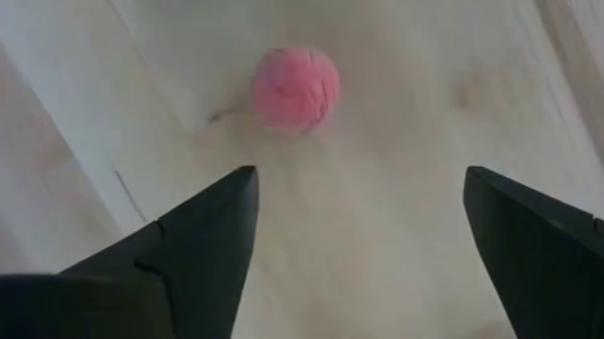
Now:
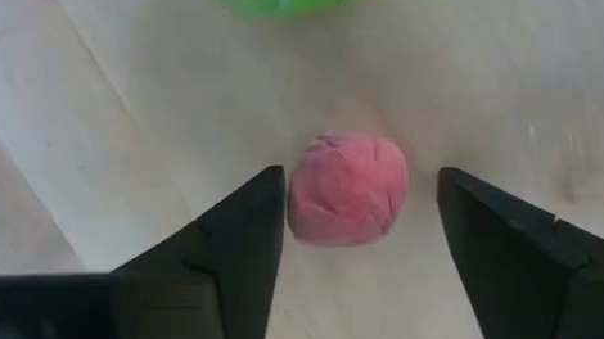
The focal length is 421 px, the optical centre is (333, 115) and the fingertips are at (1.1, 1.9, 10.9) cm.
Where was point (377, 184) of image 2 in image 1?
[314, 78]
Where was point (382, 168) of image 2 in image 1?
[317, 69]
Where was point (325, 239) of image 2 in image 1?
[279, 115]
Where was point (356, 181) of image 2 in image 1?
[299, 74]
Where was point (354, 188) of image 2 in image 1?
[298, 78]
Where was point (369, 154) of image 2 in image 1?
[307, 60]
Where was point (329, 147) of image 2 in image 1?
[280, 53]
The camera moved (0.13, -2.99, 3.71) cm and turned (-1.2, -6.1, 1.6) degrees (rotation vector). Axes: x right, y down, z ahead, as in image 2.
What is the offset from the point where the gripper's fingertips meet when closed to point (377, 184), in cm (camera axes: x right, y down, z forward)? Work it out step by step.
Same point in image 1: (314, 78)
Lens distortion: small
Corrected for the turn = (314, 78) rotated by (1.2, 6.1, -1.6) degrees = (358, 69)
Parallax in y = 69 - 184 = -115 px
Pixels from centre = 69 - 115 = -46 px
Depth = (focal length * move down - pixels from centre * move ahead) / parallax = (421 * (-2.99) - (-46) * 3.71) / (-115) = (-1258.79 - (-170.66)) / (-115) = -1088.13 / (-115) = 9.5 cm
Right of the camera = (x - centre x) * depth / focal length = (377 - 333) * 9.5 / 421 = 1.0 cm
Down from the camera = (y - centre y) * depth / focal length = (184 - 115) * 9.5 / 421 = 1.6 cm
Offset = (right, down, depth) - fingertips = (1.0, 1.6, 9.5) - (1.1, 1.9, 10.9) = (-0.1, -0.3, -1.4) cm
Is that point where the fingertips would close? yes
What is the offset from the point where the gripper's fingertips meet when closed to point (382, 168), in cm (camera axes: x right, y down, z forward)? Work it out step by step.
Same point in image 1: (317, 69)
Lens distortion: small
Corrected for the turn = (317, 69) rotated by (1.2, 6.1, -1.6) degrees = (360, 60)
Parallax in y = 60 - 168 = -108 px
Pixels from centre = 60 - 115 = -55 px
Depth = (focal length * move down - pixels from centre * move ahead) / parallax = (421 * (-2.99) - (-55) * 3.71) / (-108) = (-1258.79 - (-204.05)) / (-108) = -1054.74 / (-108) = 9.8 cm
Right of the camera = (x - centre x) * depth / focal length = (382 - 333) * 9.8 / 421 = 1.1 cm
Down from the camera = (y - centre y) * depth / focal length = (168 - 115) * 9.8 / 421 = 1.2 cm
Offset = (right, down, depth) - fingertips = (1.1, 1.2, 9.8) - (1.1, 1.9, 10.9) = (0.0, -0.7, -1.1) cm
Is that point where the fingertips would close? yes
